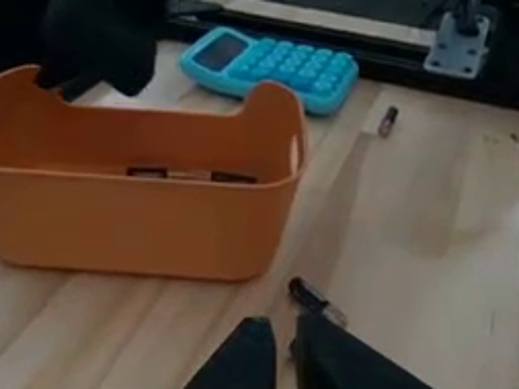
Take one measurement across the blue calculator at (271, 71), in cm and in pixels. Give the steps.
Real size ≈ 15.9 cm
Endpoints: (186, 52), (352, 89)
Size in pixels = √((352 − 186)² + (89 − 52)²) = 170 px
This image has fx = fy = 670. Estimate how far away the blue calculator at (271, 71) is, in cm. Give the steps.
Distance from the camera = focal length × real size ÷ size in pixels = 670 × 15.9 ÷ 170 = 62.7 cm
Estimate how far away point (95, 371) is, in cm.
34.5
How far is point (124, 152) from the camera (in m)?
0.483
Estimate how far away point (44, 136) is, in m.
0.470
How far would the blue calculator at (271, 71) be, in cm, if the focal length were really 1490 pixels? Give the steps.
Distance from the camera = focal length × real size ÷ size in pixels = 1490 × 15.9 ÷ 170 = 139.4 cm
